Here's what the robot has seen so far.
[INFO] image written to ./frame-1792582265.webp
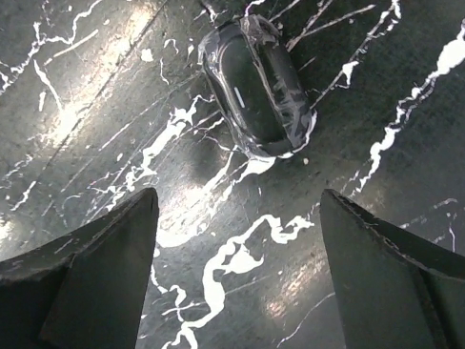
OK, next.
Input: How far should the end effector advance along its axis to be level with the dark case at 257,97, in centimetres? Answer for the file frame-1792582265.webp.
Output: 4.3 cm
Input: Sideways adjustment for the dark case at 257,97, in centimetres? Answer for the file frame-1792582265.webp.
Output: right by 1.0 cm
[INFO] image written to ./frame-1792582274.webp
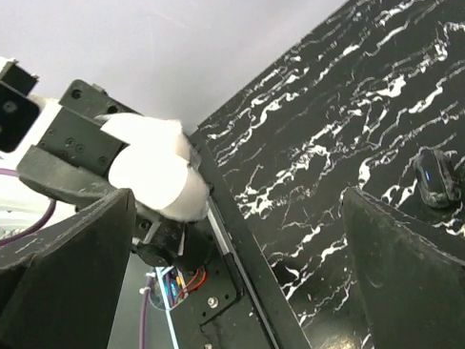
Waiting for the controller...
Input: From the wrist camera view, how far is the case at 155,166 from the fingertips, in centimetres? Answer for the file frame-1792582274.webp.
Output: 4.4 cm
